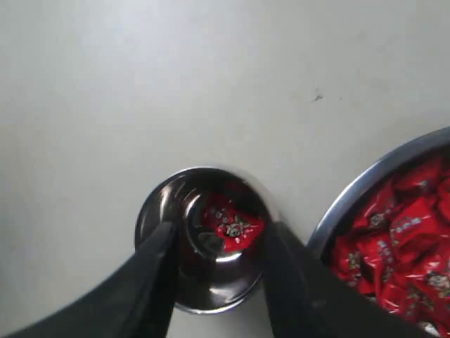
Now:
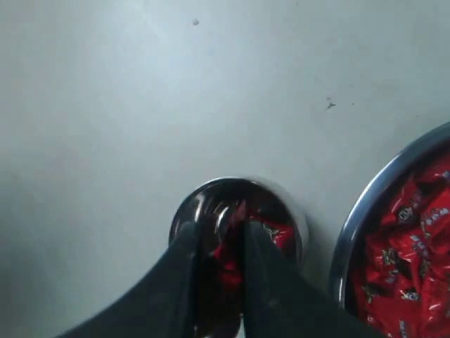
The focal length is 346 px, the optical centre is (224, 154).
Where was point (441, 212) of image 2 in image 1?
[412, 221]
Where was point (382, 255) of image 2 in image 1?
[349, 259]
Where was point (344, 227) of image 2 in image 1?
[318, 227]
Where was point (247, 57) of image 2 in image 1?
[238, 33]
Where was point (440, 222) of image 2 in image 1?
[410, 231]
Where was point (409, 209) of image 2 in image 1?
[381, 215]
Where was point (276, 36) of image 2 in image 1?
[271, 15]
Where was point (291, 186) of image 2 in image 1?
[266, 177]
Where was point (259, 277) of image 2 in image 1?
on the gripper
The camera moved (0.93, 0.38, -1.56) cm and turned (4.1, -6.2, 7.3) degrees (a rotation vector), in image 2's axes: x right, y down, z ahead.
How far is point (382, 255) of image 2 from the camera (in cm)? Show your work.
In image 1: (349, 259)
Lens distortion: small
With the camera's turn undone = (349, 259) rotated by (-4.1, 6.2, -7.3) degrees = (412, 272)
Disparity in x = 412 − 382 = 30 px
Pixels from centre = 412 − 224 = 188 px
Depth = (focal length × move right − pixels from centre × move ahead) ÷ disparity = (346 × 0.93 − 188 × (-1.56)) ÷ 30 = (321.78 − (-293.28)) ÷ 30 = 615.06 ÷ 30 = 20.5 cm
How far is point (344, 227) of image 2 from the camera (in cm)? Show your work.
In image 1: (318, 227)
Lens distortion: small
With the camera's turn undone = (318, 227) rotated by (-4.1, 6.2, -7.3) degrees = (372, 241)
Disparity in x = 372 − 344 = 28 px
Pixels from centre = 372 − 224 = 148 px
Depth = (focal length × move right − pixels from centre × move ahead) ÷ disparity = (346 × 0.93 − 148 × (-1.56)) ÷ 28 = (321.78 − (-230.88)) ÷ 28 = 552.66 ÷ 28 = 19.7 cm
